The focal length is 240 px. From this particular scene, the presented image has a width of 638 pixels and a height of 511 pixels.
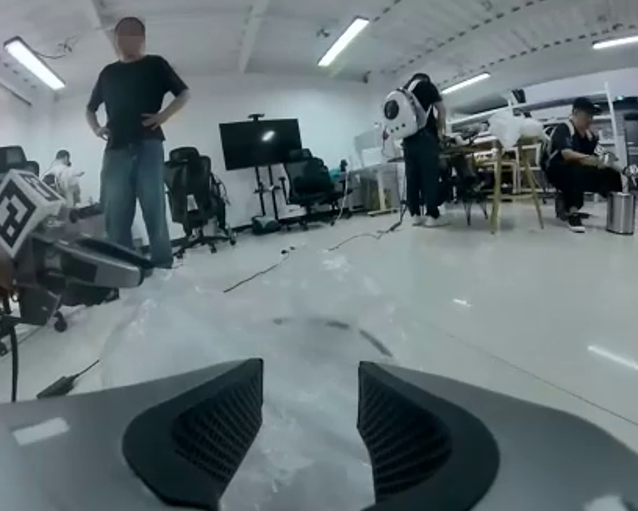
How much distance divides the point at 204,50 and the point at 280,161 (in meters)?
2.122

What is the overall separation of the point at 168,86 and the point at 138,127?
0.362 m

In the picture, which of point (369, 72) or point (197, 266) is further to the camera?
point (369, 72)

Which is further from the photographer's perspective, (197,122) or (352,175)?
(352,175)

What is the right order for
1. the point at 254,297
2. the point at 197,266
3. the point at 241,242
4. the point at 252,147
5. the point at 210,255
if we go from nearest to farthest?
the point at 254,297 < the point at 197,266 < the point at 210,255 < the point at 241,242 < the point at 252,147

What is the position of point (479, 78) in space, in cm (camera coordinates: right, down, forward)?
(317.9, -344.1, 347.7)

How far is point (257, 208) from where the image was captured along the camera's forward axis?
3671mm

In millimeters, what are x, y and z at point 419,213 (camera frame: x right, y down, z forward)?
(1047, -435, 2330)

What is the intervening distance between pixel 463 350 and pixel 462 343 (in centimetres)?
3.3

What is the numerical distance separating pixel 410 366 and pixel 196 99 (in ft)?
14.355

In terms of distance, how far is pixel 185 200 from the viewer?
85.22 inches

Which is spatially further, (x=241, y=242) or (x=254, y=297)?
(x=241, y=242)

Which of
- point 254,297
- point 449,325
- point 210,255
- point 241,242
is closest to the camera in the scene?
point 449,325

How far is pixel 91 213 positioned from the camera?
2.379 meters

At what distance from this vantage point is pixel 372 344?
614 millimetres

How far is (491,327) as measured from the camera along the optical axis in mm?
589

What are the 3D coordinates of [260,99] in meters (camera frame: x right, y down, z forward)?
(-0.981, -2.673, 3.513)

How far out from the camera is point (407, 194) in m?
2.316

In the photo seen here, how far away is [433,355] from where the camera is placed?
1.761 ft

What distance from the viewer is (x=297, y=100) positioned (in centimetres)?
378.4

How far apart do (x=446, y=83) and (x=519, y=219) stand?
464.6cm

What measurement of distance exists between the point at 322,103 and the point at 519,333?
4635mm

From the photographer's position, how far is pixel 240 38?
256.1 centimetres
